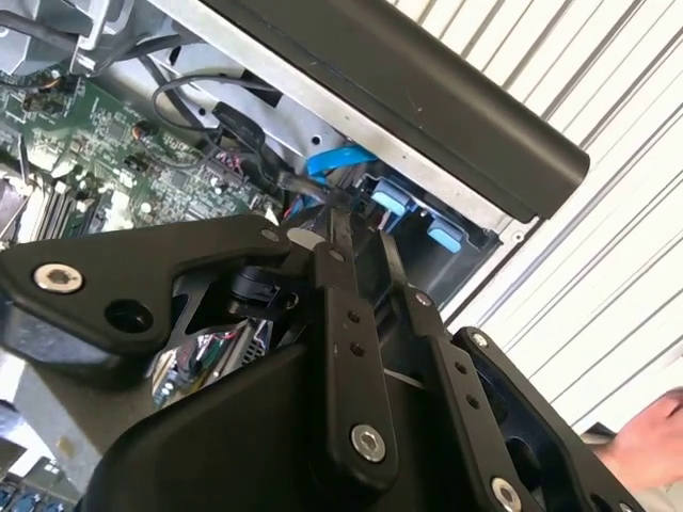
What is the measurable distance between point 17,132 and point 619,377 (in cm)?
56.9

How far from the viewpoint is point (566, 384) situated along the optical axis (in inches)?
15.80

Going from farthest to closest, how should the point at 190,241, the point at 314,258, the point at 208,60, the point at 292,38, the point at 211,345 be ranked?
1. the point at 211,345
2. the point at 208,60
3. the point at 292,38
4. the point at 314,258
5. the point at 190,241

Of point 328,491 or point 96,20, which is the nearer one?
point 328,491

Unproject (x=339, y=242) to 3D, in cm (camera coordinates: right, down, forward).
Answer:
(0.0, -0.4, 13.4)

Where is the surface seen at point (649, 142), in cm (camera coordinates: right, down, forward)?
(22.5, -8.1, 30.3)

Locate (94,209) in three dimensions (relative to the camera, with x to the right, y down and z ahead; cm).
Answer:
(-21.0, -3.8, 35.9)

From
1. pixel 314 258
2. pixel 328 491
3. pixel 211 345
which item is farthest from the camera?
pixel 211 345

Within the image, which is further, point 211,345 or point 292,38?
point 211,345

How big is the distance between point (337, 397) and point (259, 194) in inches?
11.46

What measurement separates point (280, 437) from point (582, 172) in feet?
0.55

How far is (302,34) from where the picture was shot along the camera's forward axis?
0.16m

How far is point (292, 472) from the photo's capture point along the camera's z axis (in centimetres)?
6.4

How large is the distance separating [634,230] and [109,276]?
37.7 cm

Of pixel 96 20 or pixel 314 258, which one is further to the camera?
pixel 96 20

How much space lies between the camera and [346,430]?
0.07 m

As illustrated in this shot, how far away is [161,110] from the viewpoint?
33.6 cm

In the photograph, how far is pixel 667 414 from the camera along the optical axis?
398 millimetres

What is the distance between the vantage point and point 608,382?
396mm

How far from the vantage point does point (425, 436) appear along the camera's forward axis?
81 millimetres

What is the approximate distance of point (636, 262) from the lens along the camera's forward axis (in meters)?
0.34

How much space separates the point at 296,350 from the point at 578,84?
0.31m
